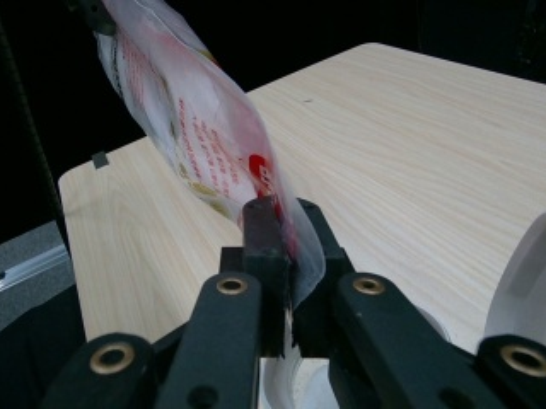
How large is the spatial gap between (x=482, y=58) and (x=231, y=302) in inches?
64.86

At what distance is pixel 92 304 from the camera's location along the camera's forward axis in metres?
0.333

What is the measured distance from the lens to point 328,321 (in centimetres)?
8.3

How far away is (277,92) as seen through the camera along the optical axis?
1.965 feet

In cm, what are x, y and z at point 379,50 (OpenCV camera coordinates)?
(18.4, -26.9, 65.8)

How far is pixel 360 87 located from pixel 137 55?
460 mm

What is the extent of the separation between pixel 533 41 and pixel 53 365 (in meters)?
1.849

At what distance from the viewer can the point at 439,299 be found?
0.939 feet

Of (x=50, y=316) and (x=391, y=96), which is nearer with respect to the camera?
(x=50, y=316)

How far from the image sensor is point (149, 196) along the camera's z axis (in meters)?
0.445

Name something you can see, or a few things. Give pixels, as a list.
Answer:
- bag (200, 128)

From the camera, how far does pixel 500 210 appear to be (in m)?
0.343

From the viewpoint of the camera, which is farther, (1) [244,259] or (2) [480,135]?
(2) [480,135]

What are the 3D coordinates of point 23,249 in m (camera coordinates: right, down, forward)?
(-0.961, 0.174, 1.345)

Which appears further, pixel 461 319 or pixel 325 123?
pixel 325 123

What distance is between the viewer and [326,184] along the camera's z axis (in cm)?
40.7

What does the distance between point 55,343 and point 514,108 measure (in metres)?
0.586

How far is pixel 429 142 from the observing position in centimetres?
43.4
